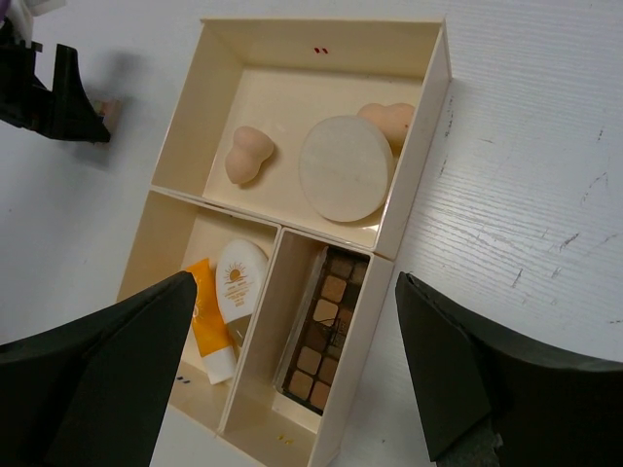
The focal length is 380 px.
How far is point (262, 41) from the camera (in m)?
0.354
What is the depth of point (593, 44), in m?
0.280
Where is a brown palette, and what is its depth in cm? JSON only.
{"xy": [312, 365], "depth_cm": 31.2}
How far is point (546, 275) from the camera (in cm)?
27.2
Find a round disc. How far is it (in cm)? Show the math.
Position in the image: (347, 161)
Edge pixels: (346, 116), (346, 221)
Span in pixels = 221 - 116 = 105 px
Actual span ≈ 8.5 cm
Distance = focal length · actual span / span in pixels = 380 · 8.5 / 105 = 30.8 cm
